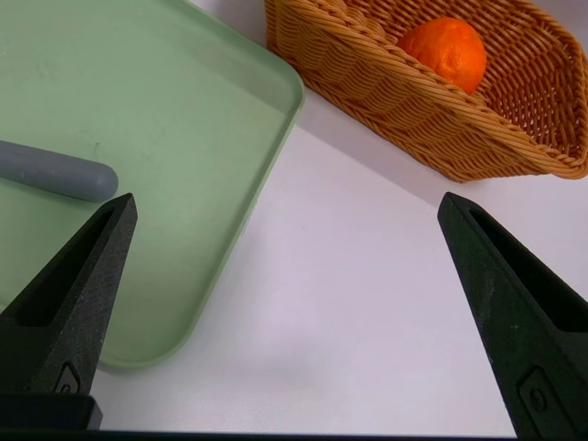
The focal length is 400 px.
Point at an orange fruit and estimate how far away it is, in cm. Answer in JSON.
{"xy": [443, 41], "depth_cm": 30.1}
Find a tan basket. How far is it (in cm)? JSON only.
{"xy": [511, 130], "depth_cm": 27.2}
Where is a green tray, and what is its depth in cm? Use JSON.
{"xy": [122, 83], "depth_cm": 28.5}
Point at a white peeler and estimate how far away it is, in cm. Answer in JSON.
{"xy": [73, 176], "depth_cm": 22.4}
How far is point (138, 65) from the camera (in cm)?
29.6
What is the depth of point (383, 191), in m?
0.330
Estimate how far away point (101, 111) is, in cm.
27.0
